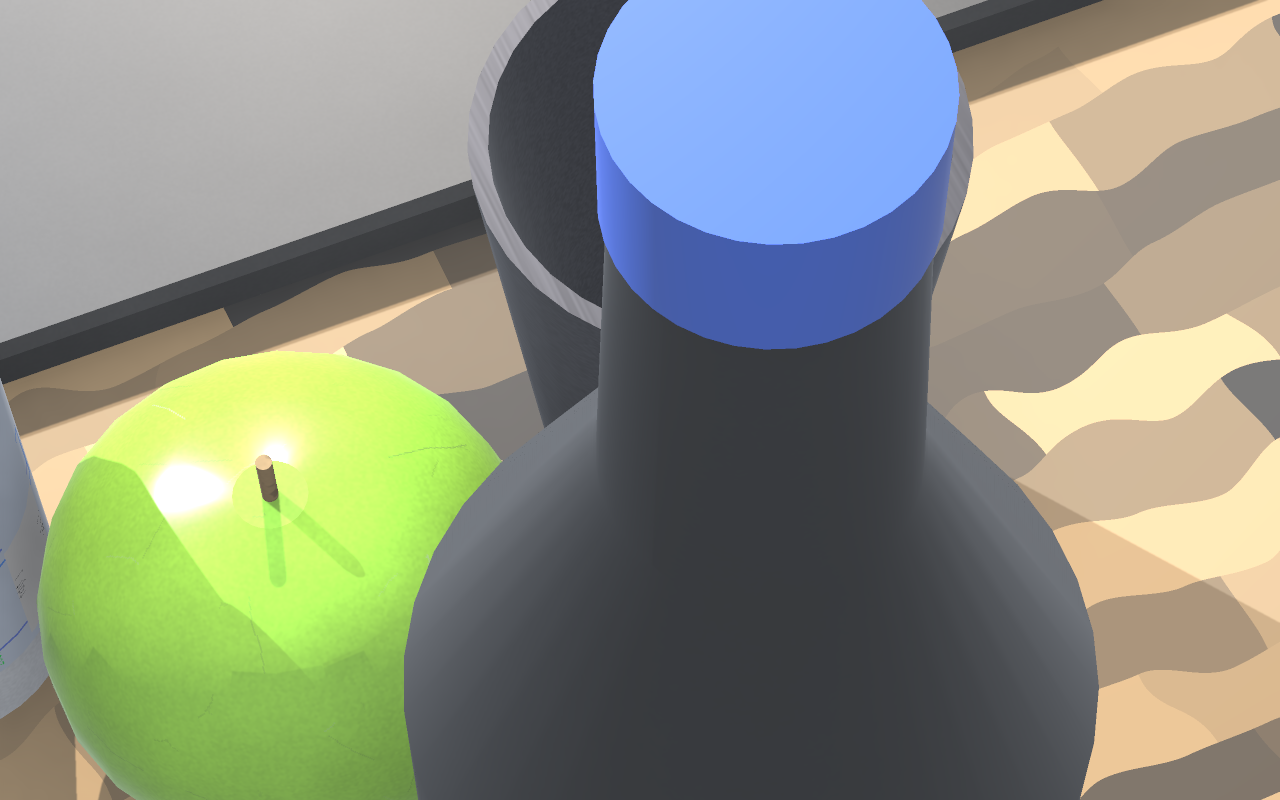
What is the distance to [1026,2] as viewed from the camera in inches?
25.89

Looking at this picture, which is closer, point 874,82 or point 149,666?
point 874,82

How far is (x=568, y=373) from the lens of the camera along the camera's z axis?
54.2cm

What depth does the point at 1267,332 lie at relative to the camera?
2.087 feet

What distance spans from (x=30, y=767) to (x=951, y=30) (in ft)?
0.68

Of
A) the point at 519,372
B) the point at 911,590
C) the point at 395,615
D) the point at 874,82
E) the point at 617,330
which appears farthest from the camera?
the point at 519,372

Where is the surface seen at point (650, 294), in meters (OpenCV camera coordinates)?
(0.001, -0.009, 0.309)

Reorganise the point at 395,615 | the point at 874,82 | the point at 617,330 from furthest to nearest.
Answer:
the point at 395,615 > the point at 617,330 > the point at 874,82

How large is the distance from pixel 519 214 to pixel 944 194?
25.6 cm

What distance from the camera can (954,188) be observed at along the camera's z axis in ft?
1.73

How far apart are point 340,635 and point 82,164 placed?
0.14 m

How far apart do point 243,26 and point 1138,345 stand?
168mm

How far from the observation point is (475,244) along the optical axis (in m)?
0.65

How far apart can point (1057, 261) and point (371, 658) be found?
166 mm

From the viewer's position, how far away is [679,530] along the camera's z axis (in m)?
0.34

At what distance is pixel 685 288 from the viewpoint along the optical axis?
30.4 cm

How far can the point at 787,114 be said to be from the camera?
0.985ft

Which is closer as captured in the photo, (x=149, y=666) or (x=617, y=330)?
(x=617, y=330)

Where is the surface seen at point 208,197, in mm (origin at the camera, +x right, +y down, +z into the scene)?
(-75, -35, 637)

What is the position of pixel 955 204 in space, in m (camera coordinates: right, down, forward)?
(0.045, -0.028, 0.526)

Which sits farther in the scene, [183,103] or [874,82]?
[183,103]

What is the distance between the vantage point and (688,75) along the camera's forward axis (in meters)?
0.30

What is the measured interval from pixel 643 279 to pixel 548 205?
0.27m
